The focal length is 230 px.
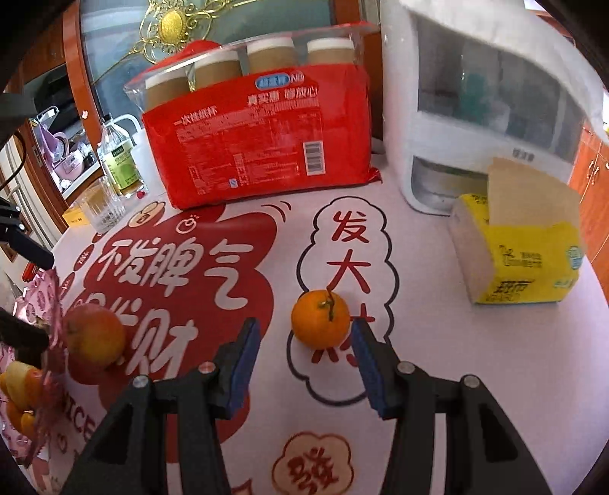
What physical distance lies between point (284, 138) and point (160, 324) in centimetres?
22.9

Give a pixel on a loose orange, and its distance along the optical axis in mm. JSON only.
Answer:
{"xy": [321, 319], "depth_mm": 139}

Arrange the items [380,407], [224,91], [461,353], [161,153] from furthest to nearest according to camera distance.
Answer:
[161,153], [224,91], [461,353], [380,407]

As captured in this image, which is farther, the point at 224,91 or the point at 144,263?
the point at 144,263

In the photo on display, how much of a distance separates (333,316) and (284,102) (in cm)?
21.2

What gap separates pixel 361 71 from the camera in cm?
18.8

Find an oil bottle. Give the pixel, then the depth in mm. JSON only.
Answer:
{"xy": [120, 160], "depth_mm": 332}

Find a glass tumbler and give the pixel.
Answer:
(101, 208)

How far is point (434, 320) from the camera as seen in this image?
156 mm

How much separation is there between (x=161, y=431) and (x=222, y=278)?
164 millimetres

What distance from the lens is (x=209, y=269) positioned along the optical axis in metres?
0.219

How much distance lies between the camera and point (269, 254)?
0.222 metres

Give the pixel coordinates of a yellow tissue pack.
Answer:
(522, 251)

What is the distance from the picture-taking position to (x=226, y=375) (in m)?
0.074

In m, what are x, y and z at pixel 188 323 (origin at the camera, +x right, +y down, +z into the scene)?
(-0.102, 0.053, 0.180)

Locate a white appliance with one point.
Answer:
[483, 114]

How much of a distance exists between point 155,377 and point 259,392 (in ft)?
0.308

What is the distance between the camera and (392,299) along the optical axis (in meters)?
0.175

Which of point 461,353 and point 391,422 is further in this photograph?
point 461,353

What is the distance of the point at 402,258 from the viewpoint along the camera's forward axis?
200 mm

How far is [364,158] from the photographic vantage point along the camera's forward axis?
0.260m

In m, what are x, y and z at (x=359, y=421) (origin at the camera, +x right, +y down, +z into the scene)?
(0.034, 0.100, 0.119)
